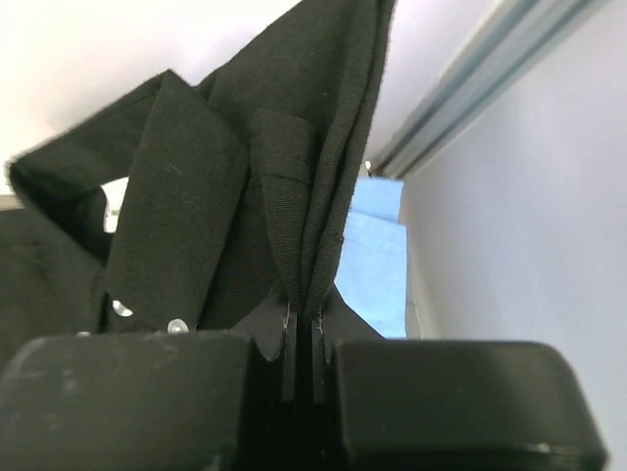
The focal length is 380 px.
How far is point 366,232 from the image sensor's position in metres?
0.324

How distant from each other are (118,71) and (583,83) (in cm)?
26.2

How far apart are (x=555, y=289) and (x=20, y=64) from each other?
0.337m

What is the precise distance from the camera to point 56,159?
0.736 feet

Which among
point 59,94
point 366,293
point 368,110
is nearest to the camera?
point 368,110

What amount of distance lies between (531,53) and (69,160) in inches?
11.13

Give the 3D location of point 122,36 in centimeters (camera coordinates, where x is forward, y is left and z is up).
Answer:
(20.0, 10.1, 10.4)

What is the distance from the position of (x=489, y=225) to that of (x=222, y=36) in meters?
0.224

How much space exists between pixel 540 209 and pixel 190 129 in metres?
0.214

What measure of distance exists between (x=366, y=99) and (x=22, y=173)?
0.727 ft

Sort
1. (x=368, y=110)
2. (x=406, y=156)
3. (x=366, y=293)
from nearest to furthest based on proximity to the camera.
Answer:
(x=368, y=110), (x=366, y=293), (x=406, y=156)

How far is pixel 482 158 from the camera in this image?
28.9 cm

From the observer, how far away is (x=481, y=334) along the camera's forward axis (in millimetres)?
311

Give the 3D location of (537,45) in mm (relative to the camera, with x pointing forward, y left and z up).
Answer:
(221, -130, 110)

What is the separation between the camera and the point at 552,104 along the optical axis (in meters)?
0.226

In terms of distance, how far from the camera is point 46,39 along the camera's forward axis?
194mm

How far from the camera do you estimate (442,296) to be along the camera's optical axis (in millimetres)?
359

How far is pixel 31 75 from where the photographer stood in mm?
214

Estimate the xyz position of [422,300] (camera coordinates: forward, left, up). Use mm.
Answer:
(378, -106, -65)

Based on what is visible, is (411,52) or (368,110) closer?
(368,110)

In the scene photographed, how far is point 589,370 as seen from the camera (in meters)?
0.220

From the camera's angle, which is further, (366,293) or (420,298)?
(420,298)

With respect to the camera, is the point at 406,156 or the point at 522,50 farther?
the point at 406,156
